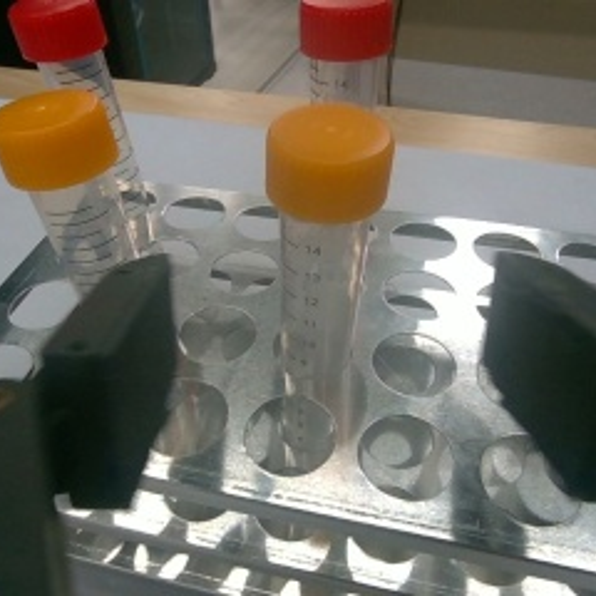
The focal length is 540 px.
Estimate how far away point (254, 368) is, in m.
0.12
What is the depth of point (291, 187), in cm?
8.6
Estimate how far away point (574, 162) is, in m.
0.37
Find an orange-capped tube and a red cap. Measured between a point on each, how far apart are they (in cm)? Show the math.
Orange-capped tube: pixel (331, 147), depth ≈ 8.4 cm
Red cap: pixel (346, 26), depth ≈ 11.5 cm
Difference across the image ≈ 3.5 cm
Depth difference = 11.5 − 8.4 = 3.1 cm
Straight-line distance = √(difference across the image² + depth difference²) = √(3.5² + 3.1²) = 4.7 cm
